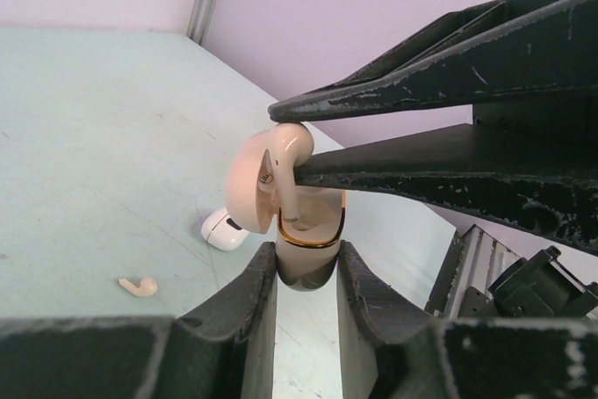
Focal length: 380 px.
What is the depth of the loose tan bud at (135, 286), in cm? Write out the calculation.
Physical span ≈ 2.8 cm
Opposite edges: (123, 287), (156, 286)
Apparent span = √((156 − 123)² + (287 − 286)²) = 33 px
Depth = focal length × physical span ÷ apparent span = 380 × 2.8 ÷ 33 = 32.2 cm
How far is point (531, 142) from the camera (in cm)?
10.9
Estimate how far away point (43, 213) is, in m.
0.340
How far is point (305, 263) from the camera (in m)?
0.124
